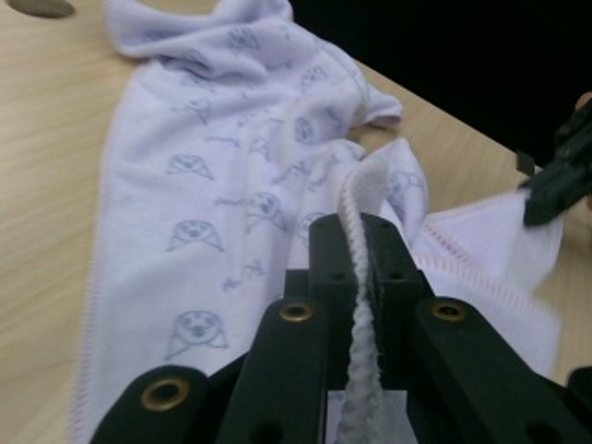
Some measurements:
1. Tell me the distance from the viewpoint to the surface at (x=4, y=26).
Maybe 315 mm.
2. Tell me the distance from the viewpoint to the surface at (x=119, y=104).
Maybe 287 mm.
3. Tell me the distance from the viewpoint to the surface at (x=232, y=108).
Maybe 302 mm.
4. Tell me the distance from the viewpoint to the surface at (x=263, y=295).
Maybe 191 mm.
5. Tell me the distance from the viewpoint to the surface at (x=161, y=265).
Maybe 197 mm.
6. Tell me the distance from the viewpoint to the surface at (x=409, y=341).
Maybe 76 mm.
